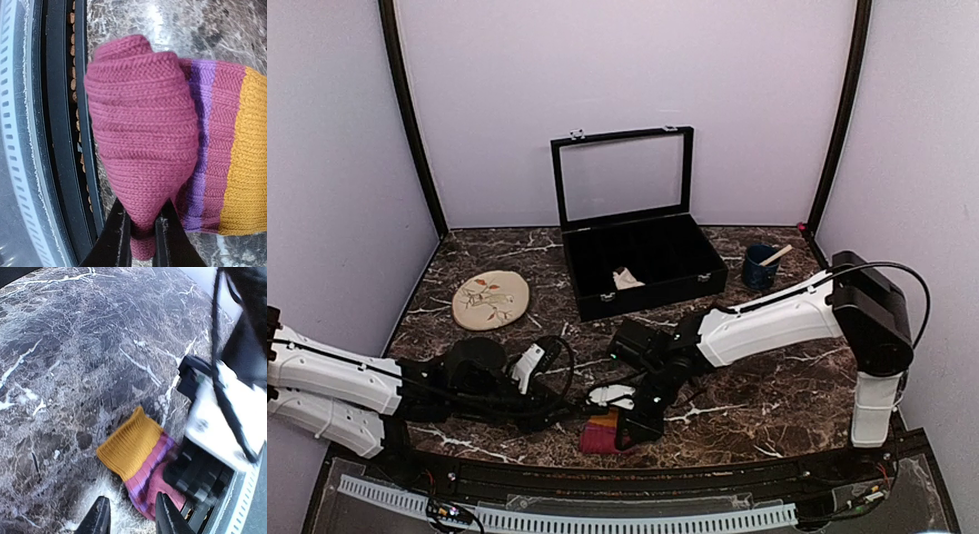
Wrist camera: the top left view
How much further away from here is the spot at (80, 65) than the spot at (205, 128) in mm?
Answer:
46 millimetres
Distance from the black rail seen at (60, 139) to the spot at (80, 65) in mm?
Answer:
53 millimetres
Estimate how far from the lens the spot at (48, 204) is. Report lengths in mm.
Answer:
152 millimetres
Determine the distance from the spot at (99, 246) to the spot at (157, 181). Report lengths in mm.
Answer:
28 millimetres
Along the viewing direction, how far away is the spot at (99, 246) in mm?
Answer:
46 millimetres
Identify whichever of the black rail seen at (60, 139) and the spot at (157, 181) lies farther from the camera.
Answer:
The black rail seen at (60, 139)
